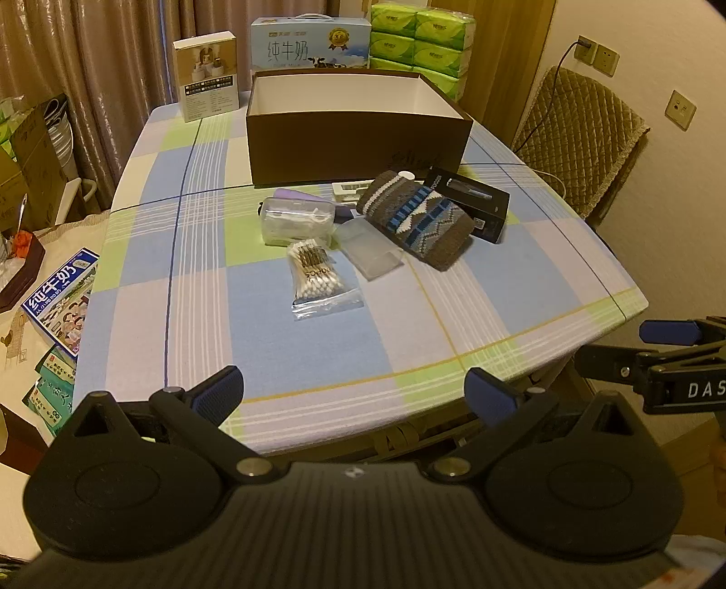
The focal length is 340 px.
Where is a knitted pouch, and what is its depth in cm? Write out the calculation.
Location: (419, 219)
Edges: (369, 187), (461, 247)
Apparent span = sqrt((461 - 369)^2 + (247 - 187)^2) = 110 px
True span: about 14.1 cm
Depth = focal length * true span / apparent span = 340 * 14.1 / 110 = 43.6 cm
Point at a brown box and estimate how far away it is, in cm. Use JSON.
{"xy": [316, 125], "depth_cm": 42.8}
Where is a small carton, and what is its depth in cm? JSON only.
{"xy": [205, 62], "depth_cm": 53.6}
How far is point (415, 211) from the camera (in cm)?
41.5
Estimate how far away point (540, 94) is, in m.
0.890
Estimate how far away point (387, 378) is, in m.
0.311
